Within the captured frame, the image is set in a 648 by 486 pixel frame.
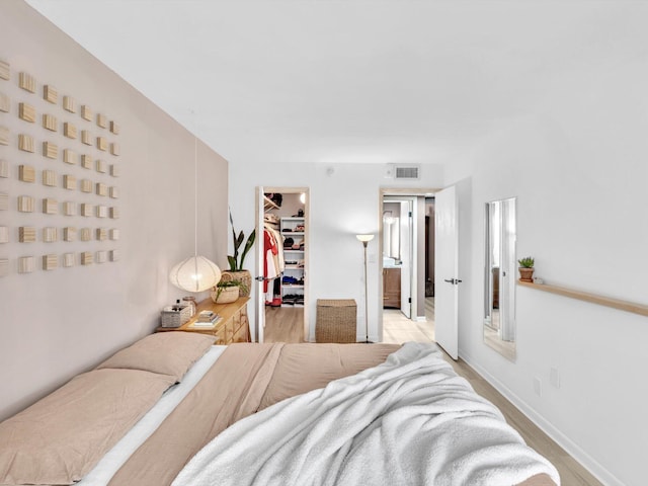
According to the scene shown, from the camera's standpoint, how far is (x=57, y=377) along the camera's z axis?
63.5 inches

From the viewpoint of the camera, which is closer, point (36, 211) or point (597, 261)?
point (36, 211)

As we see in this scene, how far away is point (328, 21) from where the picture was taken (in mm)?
1584

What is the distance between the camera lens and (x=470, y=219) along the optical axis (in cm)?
392

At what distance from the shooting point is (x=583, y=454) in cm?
218

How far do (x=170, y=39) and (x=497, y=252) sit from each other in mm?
3167

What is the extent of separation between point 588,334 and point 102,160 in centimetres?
314

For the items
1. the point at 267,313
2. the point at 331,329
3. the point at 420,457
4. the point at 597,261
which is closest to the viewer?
the point at 420,457

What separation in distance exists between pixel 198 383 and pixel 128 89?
1897 millimetres

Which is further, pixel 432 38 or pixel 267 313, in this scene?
pixel 267 313

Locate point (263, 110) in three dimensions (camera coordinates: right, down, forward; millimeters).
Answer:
(-479, -1050, 2697)

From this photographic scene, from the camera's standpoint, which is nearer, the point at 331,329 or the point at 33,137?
the point at 33,137

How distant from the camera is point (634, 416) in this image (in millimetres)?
1842

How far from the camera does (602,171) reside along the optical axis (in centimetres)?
206

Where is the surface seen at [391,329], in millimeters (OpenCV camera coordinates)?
(1037, 1333, 5227)

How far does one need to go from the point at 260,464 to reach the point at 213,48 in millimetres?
1943

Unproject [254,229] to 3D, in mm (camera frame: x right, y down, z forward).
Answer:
(-913, -180, 4469)

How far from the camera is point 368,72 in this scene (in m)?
2.07

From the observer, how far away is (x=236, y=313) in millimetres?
3229

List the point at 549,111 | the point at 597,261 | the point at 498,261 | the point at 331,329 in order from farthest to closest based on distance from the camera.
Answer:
the point at 331,329
the point at 498,261
the point at 549,111
the point at 597,261

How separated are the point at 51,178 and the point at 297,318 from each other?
15.4 feet

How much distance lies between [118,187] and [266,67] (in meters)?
1.16

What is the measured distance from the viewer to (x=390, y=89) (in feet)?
7.54
